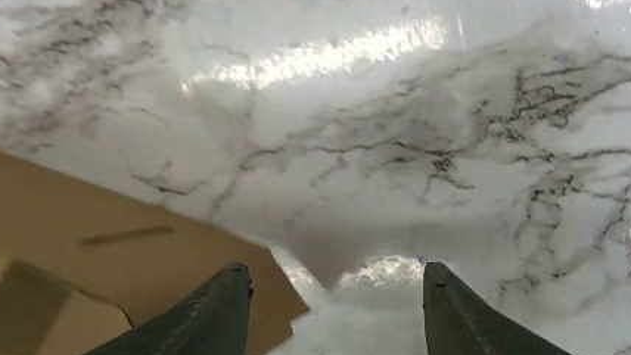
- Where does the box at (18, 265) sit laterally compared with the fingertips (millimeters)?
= left by 76
